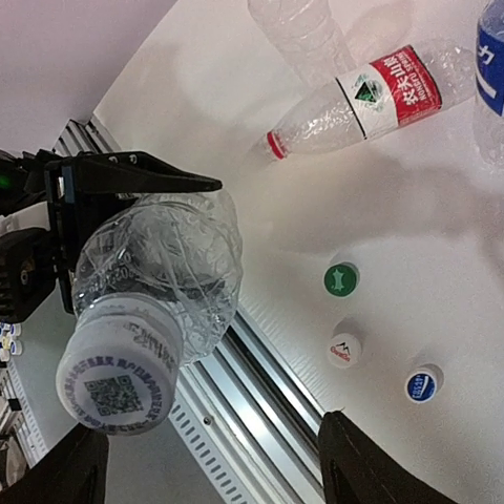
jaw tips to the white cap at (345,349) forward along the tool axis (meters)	0.17
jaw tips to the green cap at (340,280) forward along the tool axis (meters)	0.21
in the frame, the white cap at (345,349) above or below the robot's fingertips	above
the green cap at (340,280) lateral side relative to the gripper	right
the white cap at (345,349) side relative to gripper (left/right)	right
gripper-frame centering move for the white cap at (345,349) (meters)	right: 0.12 and down: 0.12
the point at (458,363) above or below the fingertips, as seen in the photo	above
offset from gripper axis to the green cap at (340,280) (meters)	right: 0.12 and down: 0.07
